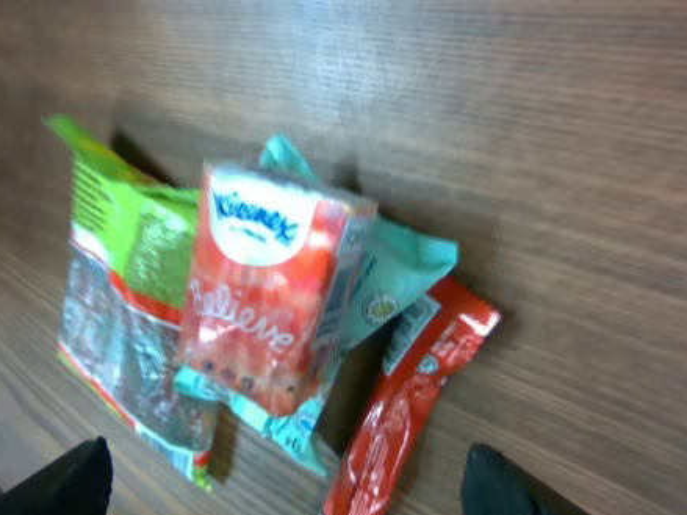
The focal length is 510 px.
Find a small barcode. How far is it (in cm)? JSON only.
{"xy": [424, 307], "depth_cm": 18.4}
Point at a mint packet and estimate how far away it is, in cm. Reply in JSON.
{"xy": [410, 259], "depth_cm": 17.3}
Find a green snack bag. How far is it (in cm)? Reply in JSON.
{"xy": [132, 213], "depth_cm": 24.1}
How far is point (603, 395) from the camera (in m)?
0.166
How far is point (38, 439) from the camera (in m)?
0.392
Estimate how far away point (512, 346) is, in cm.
18.0
